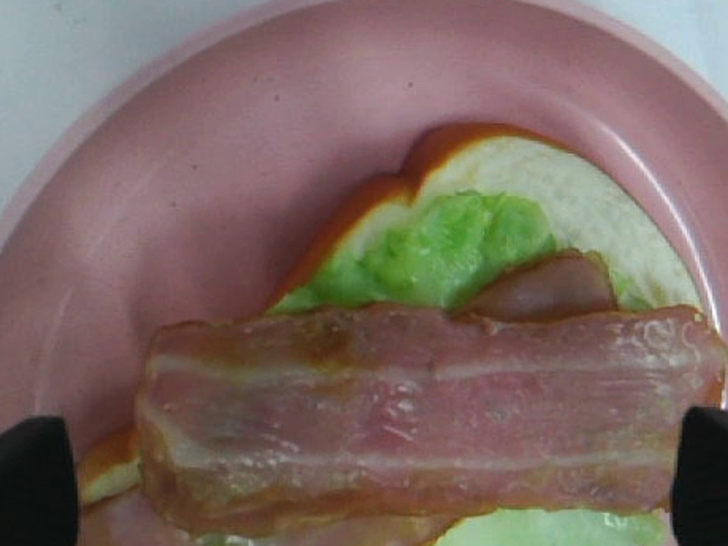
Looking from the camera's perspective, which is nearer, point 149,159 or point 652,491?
point 149,159

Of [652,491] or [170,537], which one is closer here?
[170,537]

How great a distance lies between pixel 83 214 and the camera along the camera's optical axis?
0.159 meters

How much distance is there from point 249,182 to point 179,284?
0.027m

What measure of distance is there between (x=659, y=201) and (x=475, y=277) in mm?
59

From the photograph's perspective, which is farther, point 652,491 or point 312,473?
point 652,491

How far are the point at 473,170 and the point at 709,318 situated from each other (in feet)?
0.272

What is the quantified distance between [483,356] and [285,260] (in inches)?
1.96

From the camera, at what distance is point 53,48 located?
167 mm

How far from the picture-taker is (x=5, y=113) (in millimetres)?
166

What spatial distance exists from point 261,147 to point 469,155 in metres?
0.046

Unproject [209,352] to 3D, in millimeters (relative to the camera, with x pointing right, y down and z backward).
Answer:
(-30, 16, -154)

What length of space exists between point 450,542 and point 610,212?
0.083 m

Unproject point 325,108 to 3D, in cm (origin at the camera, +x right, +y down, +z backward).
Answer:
(-0.9, -3.7, -17.4)

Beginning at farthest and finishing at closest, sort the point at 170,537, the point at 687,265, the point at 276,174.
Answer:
1. the point at 687,265
2. the point at 276,174
3. the point at 170,537

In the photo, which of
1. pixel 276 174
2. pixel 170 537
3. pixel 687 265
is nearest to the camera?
pixel 170 537

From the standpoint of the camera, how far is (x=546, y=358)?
0.170 meters

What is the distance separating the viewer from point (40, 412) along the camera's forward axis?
165 mm

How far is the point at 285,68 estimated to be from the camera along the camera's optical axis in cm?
16.5

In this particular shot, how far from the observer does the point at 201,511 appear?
0.508ft

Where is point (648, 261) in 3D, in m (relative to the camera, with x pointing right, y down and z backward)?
(0.068, -0.003, -0.186)

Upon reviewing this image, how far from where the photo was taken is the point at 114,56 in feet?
0.560

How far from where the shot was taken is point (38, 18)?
0.166m
